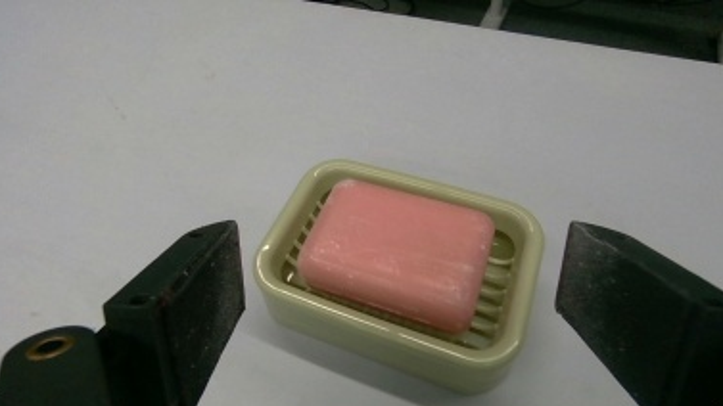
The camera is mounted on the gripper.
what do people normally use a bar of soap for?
washing hands and body

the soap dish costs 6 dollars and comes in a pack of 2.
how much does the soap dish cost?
the soap dish costs 6 dollars.

The pink soap bar @ column 396, row 253 — how long is it? Measure in meters. Return JSON.
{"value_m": 0.074}

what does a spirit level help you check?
it helps you check whether a surface is perfectly horizontal or vertical.

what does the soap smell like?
can't tell from a photo

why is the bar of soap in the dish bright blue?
the bar of soap is actually pink, not blue.

